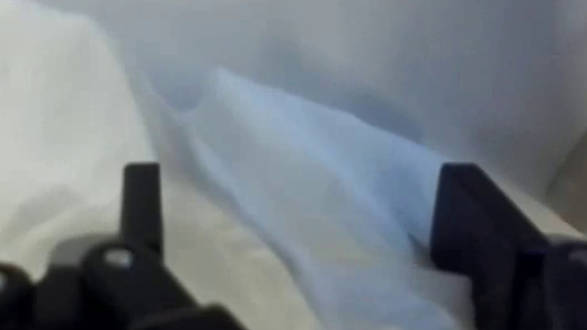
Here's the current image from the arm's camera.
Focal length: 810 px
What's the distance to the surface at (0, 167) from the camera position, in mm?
182

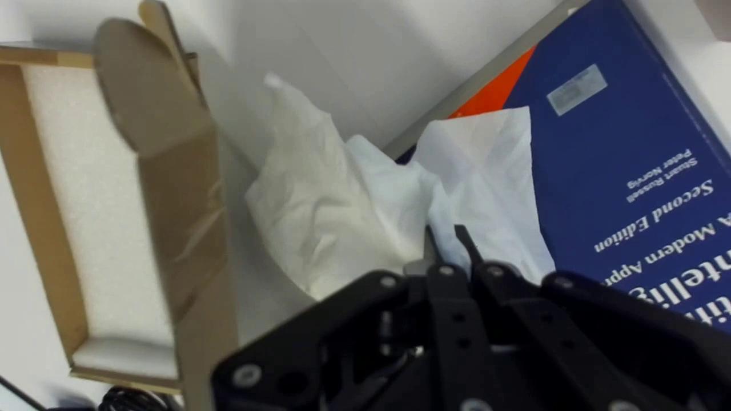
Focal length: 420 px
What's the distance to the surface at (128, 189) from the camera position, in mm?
300

